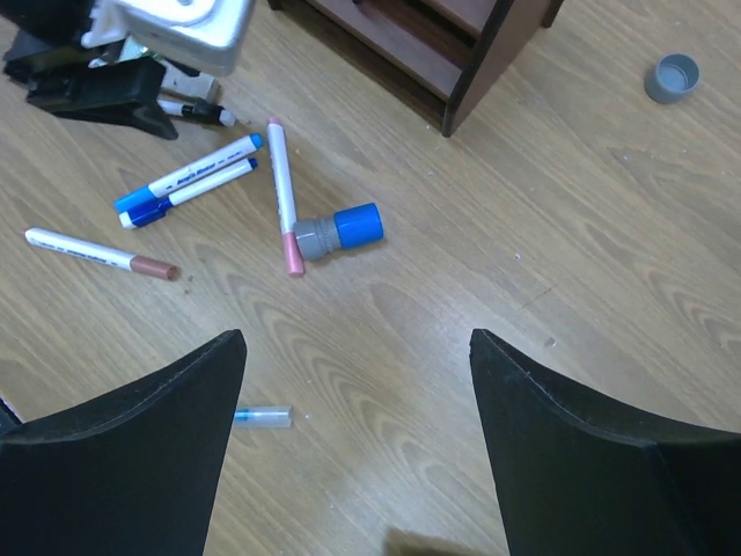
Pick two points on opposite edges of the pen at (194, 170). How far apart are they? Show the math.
Physical size ≈ 12.2 cm
Edge pixels: (117, 209), (261, 138)
Size in pixels = √((261 - 117)² + (209 - 138)²) = 161 px
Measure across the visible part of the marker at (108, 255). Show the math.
Physical size ≈ 12.3 cm
Edge pixels: (23, 233), (177, 274)
Size in pixels = √((177 - 23)² + (274 - 233)²) = 159 px
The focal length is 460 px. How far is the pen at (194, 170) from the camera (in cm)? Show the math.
Depth = focal length × physical size / size in pixels = 460 × 12.2 / 161 = 34.9 cm
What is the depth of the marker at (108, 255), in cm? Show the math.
Depth = focal length × physical size / size in pixels = 460 × 12.3 / 159 = 35.6 cm
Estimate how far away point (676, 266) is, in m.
0.334
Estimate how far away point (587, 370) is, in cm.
32.8
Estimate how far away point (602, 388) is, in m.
0.326
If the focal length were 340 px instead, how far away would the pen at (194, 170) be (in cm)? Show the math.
Depth = focal length × physical size / size in pixels = 340 × 12.2 / 161 = 25.8 cm
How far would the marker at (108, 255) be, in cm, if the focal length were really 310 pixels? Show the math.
Depth = focal length × physical size / size in pixels = 310 × 12.3 / 159 = 24.0 cm
